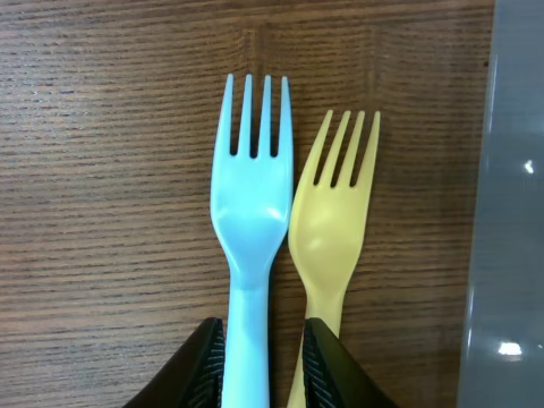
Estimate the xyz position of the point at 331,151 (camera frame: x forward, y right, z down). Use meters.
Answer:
(0.118, 0.019, -0.017)

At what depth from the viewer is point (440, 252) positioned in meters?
0.13

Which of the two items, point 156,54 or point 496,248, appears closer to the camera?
point 156,54

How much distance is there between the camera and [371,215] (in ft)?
0.41

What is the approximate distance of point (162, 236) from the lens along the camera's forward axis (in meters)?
0.12

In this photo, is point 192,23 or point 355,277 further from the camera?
point 355,277

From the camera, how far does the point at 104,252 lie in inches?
4.74

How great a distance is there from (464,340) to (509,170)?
0.07m

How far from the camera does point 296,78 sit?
0.370 feet

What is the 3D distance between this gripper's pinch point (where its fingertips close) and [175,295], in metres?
0.04

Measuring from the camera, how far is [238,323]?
0.12 meters

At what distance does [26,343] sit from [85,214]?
53mm

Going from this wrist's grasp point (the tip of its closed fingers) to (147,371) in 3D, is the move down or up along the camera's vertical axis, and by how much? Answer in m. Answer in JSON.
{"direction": "down", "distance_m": 0.027}

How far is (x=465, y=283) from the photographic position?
13.3 centimetres

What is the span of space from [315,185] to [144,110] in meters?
0.06

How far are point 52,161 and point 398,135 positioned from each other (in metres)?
0.11

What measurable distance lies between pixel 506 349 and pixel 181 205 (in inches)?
5.24

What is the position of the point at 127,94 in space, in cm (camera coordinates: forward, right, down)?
(11.0, -4.4, -3.3)

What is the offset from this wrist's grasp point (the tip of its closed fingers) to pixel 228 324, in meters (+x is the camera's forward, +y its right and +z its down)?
(0.028, -0.012, 0.007)

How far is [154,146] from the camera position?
0.375 feet

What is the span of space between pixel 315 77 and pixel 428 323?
97mm

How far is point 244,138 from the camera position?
0.371 ft

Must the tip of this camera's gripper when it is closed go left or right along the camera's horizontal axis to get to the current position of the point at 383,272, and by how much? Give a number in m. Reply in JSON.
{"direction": "right", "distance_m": 0.041}

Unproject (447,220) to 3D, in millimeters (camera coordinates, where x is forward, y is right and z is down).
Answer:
(127, 60, 6)

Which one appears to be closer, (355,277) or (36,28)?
(36,28)
